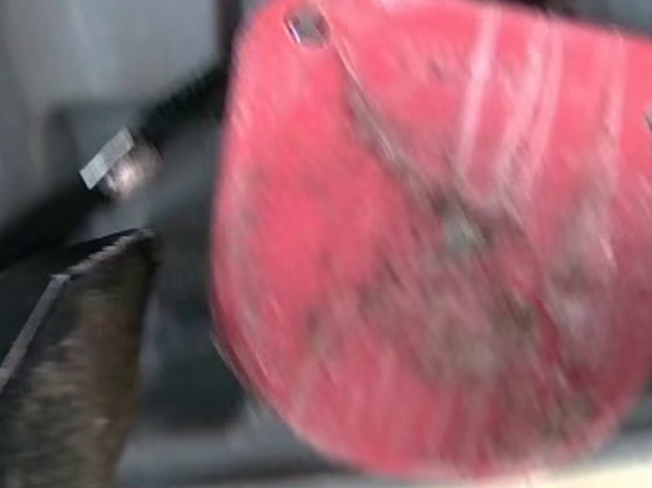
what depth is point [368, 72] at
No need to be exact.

Roughly 83 mm from the viewpoint.

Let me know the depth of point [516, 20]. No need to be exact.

Maybe 86 mm.

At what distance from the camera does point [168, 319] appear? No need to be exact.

Point [168, 319] sits about 102 mm away.

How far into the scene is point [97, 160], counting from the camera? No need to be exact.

I'd estimate 94 mm.

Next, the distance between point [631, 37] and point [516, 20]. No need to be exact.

About 15 mm.

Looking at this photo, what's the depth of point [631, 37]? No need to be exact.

Estimated at 88 mm.

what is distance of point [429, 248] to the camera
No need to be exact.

Close to 86 mm.

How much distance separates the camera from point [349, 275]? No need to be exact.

Estimated at 85 mm.

